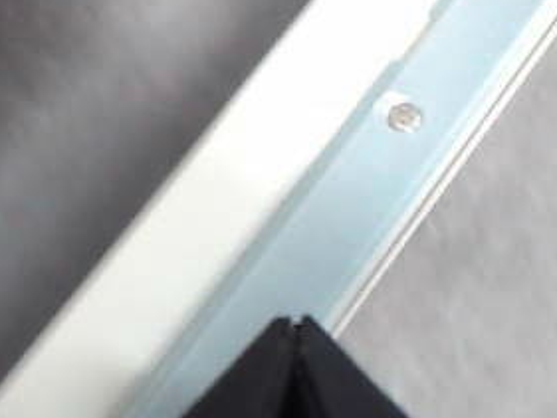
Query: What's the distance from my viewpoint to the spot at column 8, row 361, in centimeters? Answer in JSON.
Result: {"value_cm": 20.5}
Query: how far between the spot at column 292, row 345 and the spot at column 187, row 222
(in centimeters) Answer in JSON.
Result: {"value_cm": 5.8}
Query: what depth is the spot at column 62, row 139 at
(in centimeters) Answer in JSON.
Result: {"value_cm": 21.4}
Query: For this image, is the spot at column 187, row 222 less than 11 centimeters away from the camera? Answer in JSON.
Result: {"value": false}
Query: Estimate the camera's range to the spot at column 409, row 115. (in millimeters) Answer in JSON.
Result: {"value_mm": 173}
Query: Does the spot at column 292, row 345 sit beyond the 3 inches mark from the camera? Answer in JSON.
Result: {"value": true}
